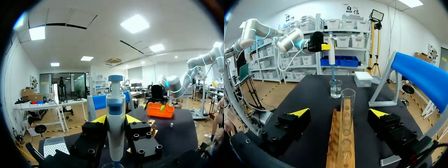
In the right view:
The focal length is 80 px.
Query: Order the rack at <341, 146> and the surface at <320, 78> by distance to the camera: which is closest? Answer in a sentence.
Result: The nearer to the camera, of the rack at <341, 146> and the surface at <320, 78>, is the rack at <341, 146>.
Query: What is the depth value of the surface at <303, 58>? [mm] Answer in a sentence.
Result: Looking through the camera, the surface at <303, 58> is about 1807 mm away.
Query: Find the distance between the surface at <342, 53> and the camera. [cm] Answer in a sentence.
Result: The surface at <342, 53> is at a depth of 221.5 cm.
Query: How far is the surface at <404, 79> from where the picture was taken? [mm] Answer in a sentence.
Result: Relative to the camera, the surface at <404, 79> sits at a depth of 1282 mm.
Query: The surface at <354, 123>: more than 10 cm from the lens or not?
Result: Yes
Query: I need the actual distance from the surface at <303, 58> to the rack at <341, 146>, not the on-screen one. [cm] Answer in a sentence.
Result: The distance of the surface at <303, 58> from the rack at <341, 146> is about 199.9 cm.
